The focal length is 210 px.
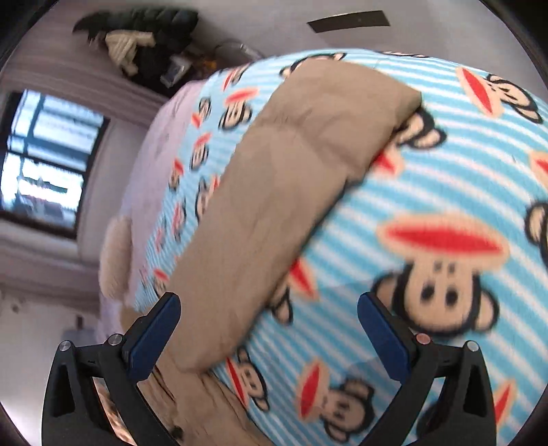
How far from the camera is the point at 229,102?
0.274 m

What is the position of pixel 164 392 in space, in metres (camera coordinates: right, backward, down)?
(-0.196, -0.279, 0.299)

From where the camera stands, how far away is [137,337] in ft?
0.208

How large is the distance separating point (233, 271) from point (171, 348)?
0.211 metres

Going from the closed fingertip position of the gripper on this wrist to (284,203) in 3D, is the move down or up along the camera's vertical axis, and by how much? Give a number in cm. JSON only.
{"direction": "up", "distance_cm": 6.0}

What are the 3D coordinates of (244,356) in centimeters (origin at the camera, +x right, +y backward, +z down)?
(-2.7, -21.0, 13.8)

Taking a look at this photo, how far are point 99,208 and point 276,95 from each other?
6.473 ft

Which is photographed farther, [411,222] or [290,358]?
[290,358]

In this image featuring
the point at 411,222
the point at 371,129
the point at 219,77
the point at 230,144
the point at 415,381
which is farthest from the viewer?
the point at 219,77

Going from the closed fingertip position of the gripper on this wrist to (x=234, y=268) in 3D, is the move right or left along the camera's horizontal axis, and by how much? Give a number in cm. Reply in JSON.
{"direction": "left", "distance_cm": 3.3}

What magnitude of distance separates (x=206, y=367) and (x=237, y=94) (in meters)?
0.387

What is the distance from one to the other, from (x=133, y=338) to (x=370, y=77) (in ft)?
0.751

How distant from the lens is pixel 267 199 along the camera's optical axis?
0.178 m

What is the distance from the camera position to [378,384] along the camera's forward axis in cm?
10.2

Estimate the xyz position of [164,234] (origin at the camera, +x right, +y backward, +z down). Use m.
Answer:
(-0.228, -0.428, 0.001)

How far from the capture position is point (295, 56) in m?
0.204

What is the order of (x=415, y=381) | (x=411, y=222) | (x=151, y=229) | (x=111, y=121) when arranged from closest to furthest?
(x=415, y=381) < (x=411, y=222) < (x=151, y=229) < (x=111, y=121)

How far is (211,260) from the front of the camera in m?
0.234

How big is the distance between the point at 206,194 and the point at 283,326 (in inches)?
8.39

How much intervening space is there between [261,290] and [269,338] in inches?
2.02

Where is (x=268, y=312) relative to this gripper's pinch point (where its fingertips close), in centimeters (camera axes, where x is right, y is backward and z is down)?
(-0.1, -5.1, 3.3)

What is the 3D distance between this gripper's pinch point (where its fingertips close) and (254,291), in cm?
5.1

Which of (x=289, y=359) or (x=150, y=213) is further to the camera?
(x=150, y=213)

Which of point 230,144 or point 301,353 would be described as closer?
point 301,353

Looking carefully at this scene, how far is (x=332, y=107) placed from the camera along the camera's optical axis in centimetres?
14.4

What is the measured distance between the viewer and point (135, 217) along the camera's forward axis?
717 mm

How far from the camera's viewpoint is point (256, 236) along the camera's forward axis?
0.596ft
